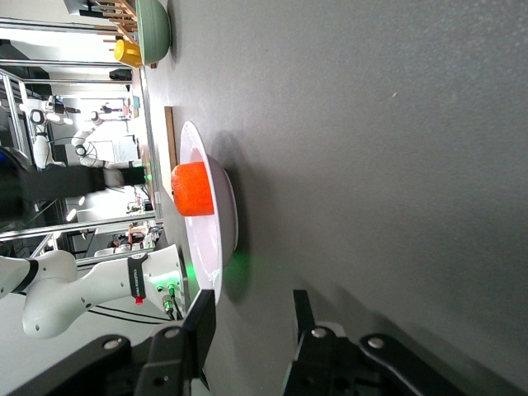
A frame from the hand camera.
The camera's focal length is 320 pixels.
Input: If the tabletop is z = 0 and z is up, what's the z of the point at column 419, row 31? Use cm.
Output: Approximately 0.0cm
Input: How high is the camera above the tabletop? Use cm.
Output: Approximately 10.1cm
